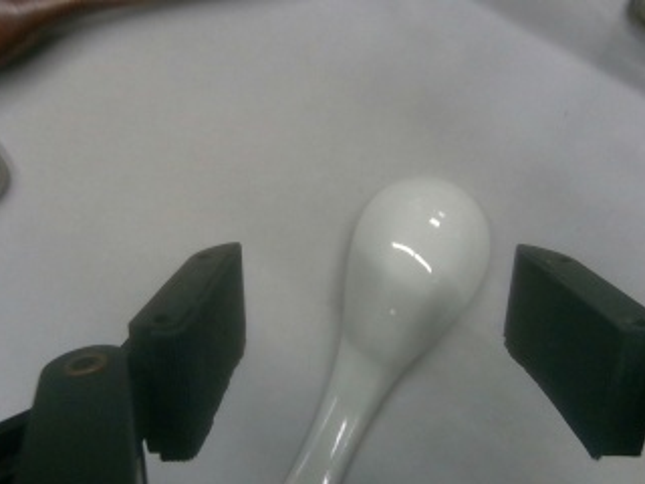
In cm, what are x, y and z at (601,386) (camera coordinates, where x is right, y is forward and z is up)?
(4.5, 6.9, -2.3)

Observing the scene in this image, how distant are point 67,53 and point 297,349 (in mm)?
141

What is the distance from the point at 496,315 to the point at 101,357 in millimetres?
118

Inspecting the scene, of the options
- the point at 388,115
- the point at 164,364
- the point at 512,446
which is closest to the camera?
the point at 164,364

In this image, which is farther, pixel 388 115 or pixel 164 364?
pixel 388 115

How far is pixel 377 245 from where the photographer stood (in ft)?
0.487

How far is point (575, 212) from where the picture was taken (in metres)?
0.147

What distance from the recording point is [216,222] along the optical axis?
0.504ft

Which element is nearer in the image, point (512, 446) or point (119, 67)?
point (512, 446)

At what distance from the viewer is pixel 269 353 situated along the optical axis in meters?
0.145

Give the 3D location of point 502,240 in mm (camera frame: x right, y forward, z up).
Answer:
(61, 146, 0)

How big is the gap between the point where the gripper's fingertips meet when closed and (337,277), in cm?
3.7

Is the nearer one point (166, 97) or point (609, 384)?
point (609, 384)

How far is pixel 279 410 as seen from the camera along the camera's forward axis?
14.1cm

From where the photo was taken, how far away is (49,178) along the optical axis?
16.0 centimetres

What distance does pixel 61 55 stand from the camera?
0.169 metres

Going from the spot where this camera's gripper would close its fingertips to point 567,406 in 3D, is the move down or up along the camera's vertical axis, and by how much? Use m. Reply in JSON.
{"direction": "down", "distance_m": 0.023}

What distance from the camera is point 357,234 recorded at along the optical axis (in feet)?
0.491

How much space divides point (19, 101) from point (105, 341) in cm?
9.7

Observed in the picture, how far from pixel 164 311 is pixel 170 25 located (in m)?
0.139

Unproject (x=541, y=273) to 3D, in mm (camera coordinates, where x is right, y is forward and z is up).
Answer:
(43, 85, -6)

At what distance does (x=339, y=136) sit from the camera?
0.514 ft

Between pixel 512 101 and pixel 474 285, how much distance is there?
6.8cm

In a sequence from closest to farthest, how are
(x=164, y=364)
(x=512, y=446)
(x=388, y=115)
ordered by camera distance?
1. (x=164, y=364)
2. (x=512, y=446)
3. (x=388, y=115)

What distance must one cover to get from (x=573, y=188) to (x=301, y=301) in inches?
3.99

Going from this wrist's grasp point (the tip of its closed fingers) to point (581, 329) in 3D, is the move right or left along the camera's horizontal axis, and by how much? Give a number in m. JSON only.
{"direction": "right", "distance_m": 0.032}

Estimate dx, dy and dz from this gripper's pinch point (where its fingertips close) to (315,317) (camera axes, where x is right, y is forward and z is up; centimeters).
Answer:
(-1.5, 3.4, -1.8)
